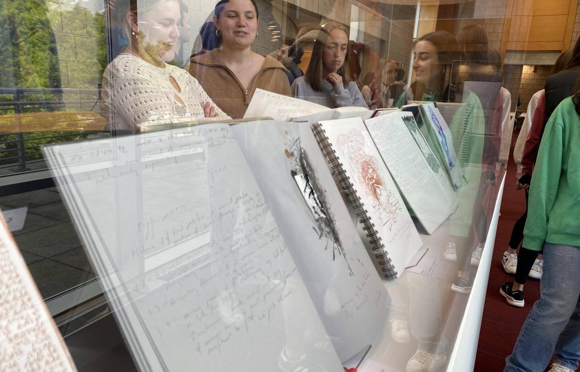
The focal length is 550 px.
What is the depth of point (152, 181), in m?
0.472
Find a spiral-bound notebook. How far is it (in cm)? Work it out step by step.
Position in the image: (369, 193)
Endpoints: (334, 120), (405, 266)
Size in pixels = sqrt((405 - 334)^2 + (266 - 120)^2) = 162 px
Real size ≈ 25.9 cm
Depth = focal length * real size / size in pixels = 550 * 25.9 / 162 = 87.9 cm
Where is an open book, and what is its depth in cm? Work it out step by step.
Position in the image: (217, 251)
Endpoints: (46, 149), (371, 342)
Size in pixels = sqrt((371 - 46)^2 + (342 - 149)^2) = 378 px
Real size ≈ 34.6 cm
Depth = focal length * real size / size in pixels = 550 * 34.6 / 378 = 50.3 cm
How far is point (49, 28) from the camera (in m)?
0.460
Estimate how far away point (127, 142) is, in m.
0.472
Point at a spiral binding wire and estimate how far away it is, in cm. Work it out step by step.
Position in the image: (355, 203)
Endpoints: (314, 124), (393, 278)
Size in pixels = sqrt((393 - 314)^2 + (278 - 124)^2) = 173 px
Real size ≈ 25.9 cm
Depth = focal length * real size / size in pixels = 550 * 25.9 / 173 = 82.3 cm
